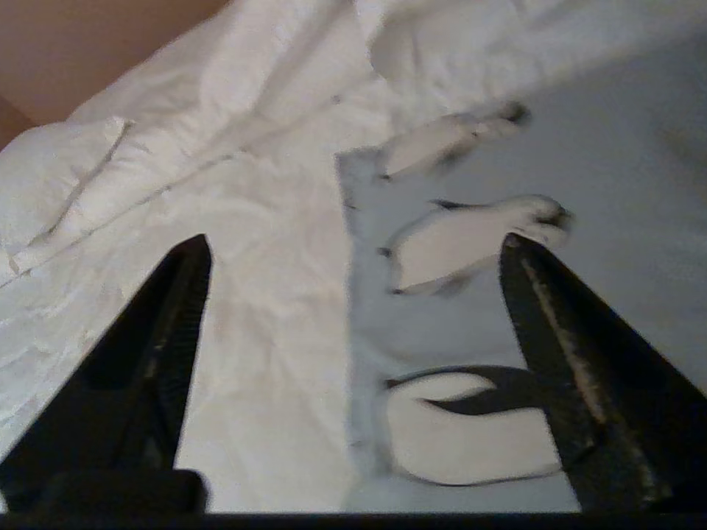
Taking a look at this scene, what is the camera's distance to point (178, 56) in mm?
1366

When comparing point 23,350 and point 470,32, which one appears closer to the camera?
point 470,32

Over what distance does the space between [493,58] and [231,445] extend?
612mm

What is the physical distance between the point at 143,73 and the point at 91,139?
37.2 centimetres

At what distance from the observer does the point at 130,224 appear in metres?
1.09

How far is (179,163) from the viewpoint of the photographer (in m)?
0.98

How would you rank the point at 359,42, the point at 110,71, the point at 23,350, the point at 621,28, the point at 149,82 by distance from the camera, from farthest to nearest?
1. the point at 110,71
2. the point at 149,82
3. the point at 23,350
4. the point at 359,42
5. the point at 621,28

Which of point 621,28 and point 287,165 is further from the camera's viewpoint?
point 287,165

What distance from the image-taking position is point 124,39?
6.751ft

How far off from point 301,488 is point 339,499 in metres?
0.04

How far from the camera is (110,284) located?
38.36 inches

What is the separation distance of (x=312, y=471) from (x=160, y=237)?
66.8 cm

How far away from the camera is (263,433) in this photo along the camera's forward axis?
1.732 ft

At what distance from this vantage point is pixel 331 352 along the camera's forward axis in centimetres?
54.3

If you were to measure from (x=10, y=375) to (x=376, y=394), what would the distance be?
1.04 meters

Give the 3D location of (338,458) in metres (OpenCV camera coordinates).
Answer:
(-0.016, 0.191, 0.465)

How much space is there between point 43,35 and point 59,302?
1701 mm

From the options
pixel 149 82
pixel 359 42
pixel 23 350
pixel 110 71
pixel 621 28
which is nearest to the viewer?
pixel 621 28

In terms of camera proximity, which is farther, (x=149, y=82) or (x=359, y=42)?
(x=149, y=82)

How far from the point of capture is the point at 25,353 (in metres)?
1.01

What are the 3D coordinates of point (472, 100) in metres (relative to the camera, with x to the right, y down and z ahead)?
(0.160, -0.224, 0.657)

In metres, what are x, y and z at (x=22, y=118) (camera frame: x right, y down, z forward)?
(-1.817, -0.803, 2.447)

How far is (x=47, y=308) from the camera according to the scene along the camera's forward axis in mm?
1084
